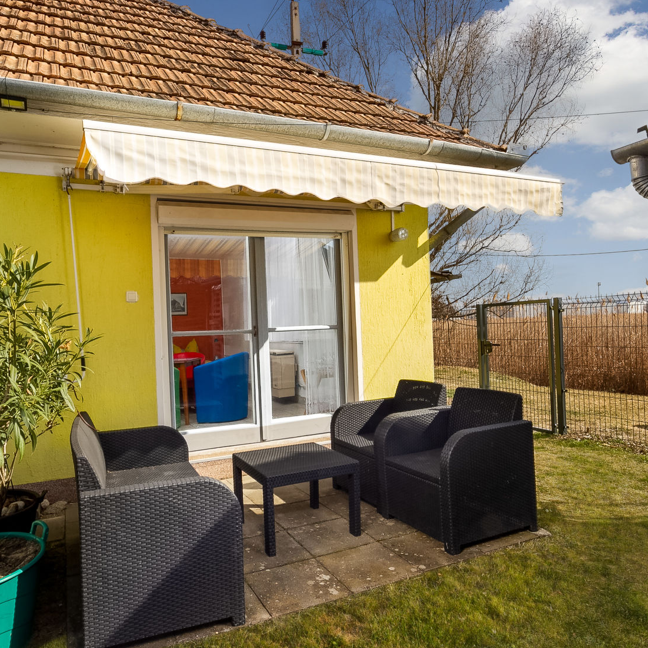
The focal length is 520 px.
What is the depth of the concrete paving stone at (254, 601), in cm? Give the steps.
Endpoints: (245, 583), (269, 619)
True size ~ 30.5 cm
Size in the image = sqrt((269 - 245)**2 + (619 - 583)**2) = 43 px
Distance from the camera = focal length * true size / size in the image = 520 * 30.5 / 43 = 368.8 cm
